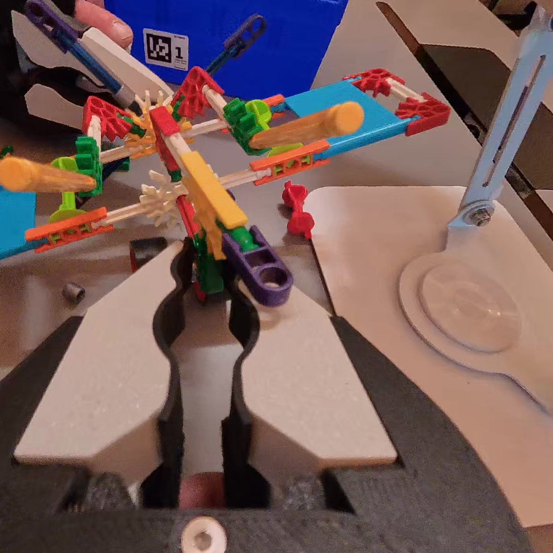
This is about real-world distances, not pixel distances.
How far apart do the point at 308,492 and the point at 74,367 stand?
0.05 meters

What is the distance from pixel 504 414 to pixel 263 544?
0.22 m

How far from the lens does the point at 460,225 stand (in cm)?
30.7

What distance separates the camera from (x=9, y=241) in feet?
0.49

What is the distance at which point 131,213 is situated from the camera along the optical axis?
167mm

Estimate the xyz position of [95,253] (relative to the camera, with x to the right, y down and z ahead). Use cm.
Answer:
(-11.8, -1.5, 22.6)

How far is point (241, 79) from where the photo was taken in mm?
342

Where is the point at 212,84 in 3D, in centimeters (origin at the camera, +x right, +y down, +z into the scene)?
(-3.3, -9.2, 18.0)

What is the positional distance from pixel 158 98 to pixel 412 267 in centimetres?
19.5

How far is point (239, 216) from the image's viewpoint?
0.359ft

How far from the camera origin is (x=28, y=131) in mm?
271

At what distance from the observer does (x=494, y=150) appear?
255mm

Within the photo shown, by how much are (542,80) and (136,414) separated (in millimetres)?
251

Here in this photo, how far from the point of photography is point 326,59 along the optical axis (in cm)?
43.8

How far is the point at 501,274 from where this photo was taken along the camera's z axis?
29.4 centimetres

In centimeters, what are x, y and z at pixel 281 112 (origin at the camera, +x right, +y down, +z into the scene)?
(-0.1, -9.0, 21.2)
